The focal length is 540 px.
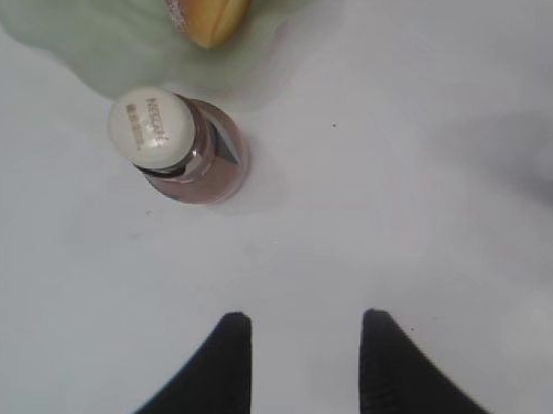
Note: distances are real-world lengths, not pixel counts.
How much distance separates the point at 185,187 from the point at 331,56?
0.162 metres

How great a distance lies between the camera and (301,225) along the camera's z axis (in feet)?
1.227

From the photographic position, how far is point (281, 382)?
374 mm

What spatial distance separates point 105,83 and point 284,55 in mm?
121

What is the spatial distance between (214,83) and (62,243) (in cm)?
15.4

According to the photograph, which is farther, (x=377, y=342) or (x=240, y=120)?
(x=240, y=120)

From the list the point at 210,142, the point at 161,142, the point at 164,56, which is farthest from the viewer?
the point at 164,56

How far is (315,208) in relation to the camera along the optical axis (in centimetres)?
37.4

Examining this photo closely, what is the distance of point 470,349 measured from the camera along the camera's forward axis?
0.370 meters

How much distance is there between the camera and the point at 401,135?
1.221ft

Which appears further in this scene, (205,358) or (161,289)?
(161,289)

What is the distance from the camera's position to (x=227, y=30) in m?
0.335

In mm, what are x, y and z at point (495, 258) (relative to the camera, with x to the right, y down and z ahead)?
(151, 35, 369)

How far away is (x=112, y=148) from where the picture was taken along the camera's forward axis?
0.379m

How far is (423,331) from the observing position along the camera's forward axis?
0.371 meters

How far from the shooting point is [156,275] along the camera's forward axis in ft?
1.239

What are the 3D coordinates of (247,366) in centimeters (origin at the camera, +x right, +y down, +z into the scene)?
(-0.6, 3.3, 11.1)

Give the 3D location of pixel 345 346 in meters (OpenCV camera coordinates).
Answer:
(0.048, 0.096, 0.373)

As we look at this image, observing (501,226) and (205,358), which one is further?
(501,226)

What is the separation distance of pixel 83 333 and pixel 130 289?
0.044 meters

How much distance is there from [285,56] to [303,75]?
0.058ft

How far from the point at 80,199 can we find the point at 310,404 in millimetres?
211

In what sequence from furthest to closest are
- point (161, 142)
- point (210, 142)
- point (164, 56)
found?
point (164, 56)
point (210, 142)
point (161, 142)
